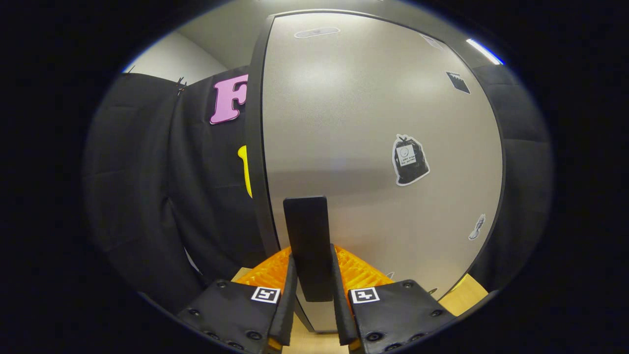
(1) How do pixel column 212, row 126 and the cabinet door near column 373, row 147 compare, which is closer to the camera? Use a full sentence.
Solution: Of pixel column 212, row 126 and the cabinet door near column 373, row 147, nearest the camera position is the cabinet door near column 373, row 147.
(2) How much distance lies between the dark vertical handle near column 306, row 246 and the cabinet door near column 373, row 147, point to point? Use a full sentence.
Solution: Measured in 3D, the distance from the dark vertical handle near column 306, row 246 to the cabinet door near column 373, row 147 is 10.7 cm.
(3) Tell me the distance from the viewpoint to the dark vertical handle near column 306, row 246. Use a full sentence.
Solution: The dark vertical handle near column 306, row 246 appears at a camera distance of 10.9 cm.
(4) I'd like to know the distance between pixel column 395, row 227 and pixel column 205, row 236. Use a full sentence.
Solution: The distance separating pixel column 395, row 227 and pixel column 205, row 236 is roughly 89.1 cm.
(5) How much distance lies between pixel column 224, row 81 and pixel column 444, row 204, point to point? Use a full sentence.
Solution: distance from pixel column 224, row 81 to pixel column 444, row 204 is roughly 106.8 cm
